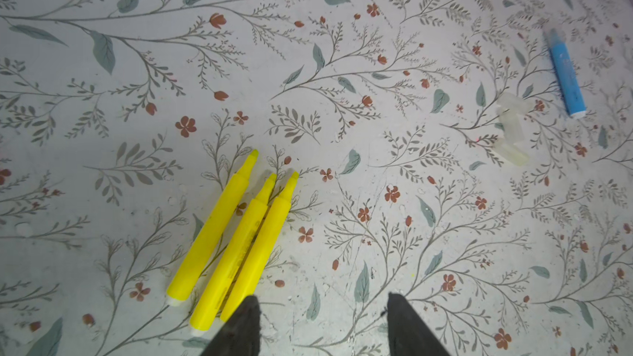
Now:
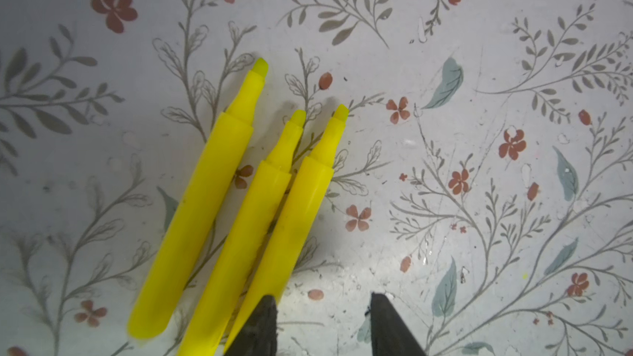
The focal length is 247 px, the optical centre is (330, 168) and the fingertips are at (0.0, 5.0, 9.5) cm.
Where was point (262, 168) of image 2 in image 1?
[252, 204]
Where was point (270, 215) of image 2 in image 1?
[254, 231]
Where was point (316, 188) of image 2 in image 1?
[280, 215]
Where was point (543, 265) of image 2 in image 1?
[423, 268]
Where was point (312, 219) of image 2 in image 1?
[278, 234]
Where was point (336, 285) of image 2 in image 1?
[292, 277]
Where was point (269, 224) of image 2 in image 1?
[253, 237]
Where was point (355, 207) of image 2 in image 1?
[303, 228]
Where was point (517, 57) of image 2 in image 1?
[388, 149]
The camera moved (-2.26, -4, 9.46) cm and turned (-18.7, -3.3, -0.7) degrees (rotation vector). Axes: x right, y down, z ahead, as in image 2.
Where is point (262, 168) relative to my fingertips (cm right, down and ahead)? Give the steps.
Match in image 1: (252, 204)
Lens distortion: small, but non-square pixels can throw off triangulation
Depth by eye ≈ 10.2 cm
Right of the camera = (x - centre x) × depth / focal length = (262 - 330) × 10.2 / 247 = -2.8 cm
Down from the camera = (y - centre y) × depth / focal length = (168 - 168) × 10.2 / 247 = 0.0 cm
Offset = (right, down, depth) - fingertips = (-2.8, 0.0, 10.2) - (0.0, 5.0, 9.5) = (-2.8, -5.0, 0.7) cm
Between the fingers? no
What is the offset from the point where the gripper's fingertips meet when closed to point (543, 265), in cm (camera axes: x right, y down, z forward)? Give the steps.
Match in image 1: (423, 268)
Lens distortion: small
With the camera's turn undone = (423, 268) rotated by (18.7, 3.3, 0.7) degrees = (431, 185)
Parallax in x = 431 - 543 = -112 px
Pixels from centre = 431 - 330 = 101 px
Depth = (focal length × move right - pixels from centre × move ahead) / parallax = (247 × (-2.26) - 101 × 9.46) / (-112) = (-558.22 - 955.46) / (-112) = -1513.68 / (-112) = 13.5 cm
Right of the camera ≈ 11.7 cm
Down from the camera ≈ 5.0 cm
Offset = (right, down, depth) - fingertips = (11.7, 5.0, 13.5) - (0.0, 5.0, 9.5) = (11.7, 0.0, 4.0) cm
Between the fingers? no
